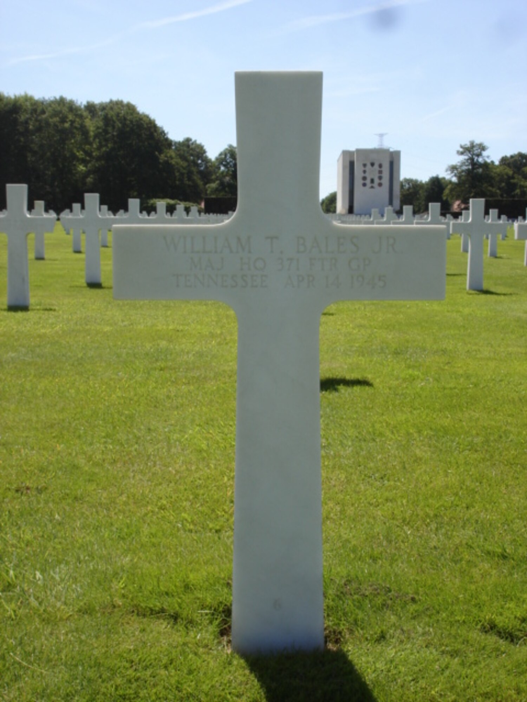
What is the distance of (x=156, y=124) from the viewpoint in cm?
6869

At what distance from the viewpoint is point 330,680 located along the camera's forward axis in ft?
8.80

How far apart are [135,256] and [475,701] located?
1884 mm

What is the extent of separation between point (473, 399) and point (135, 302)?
8.03 metres

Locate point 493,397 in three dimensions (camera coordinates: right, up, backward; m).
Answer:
(1.91, -0.39, -6.62)

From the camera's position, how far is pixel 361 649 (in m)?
2.88

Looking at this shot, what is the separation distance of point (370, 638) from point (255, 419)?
955mm

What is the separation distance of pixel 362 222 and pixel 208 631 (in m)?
22.9

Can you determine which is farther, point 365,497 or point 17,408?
point 17,408

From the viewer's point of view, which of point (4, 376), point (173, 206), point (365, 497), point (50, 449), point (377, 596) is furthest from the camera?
point (173, 206)

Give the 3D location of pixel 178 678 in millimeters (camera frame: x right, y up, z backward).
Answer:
(-287, -1110, -2691)

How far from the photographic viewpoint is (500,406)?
20.7 ft

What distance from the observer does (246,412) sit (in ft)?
9.11

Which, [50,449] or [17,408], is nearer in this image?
[50,449]

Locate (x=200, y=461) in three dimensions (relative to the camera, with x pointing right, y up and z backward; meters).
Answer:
(-0.39, -0.69, -4.93)

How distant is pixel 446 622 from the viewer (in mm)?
3029

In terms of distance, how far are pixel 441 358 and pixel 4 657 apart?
638 cm

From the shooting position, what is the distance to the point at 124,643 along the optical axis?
288 cm

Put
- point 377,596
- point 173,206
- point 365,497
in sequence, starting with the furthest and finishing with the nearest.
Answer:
point 173,206
point 365,497
point 377,596

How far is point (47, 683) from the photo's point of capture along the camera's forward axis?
8.71 feet

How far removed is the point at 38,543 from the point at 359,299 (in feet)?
6.51

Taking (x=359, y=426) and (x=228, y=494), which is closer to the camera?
(x=228, y=494)

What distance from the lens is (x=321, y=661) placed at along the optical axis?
280cm
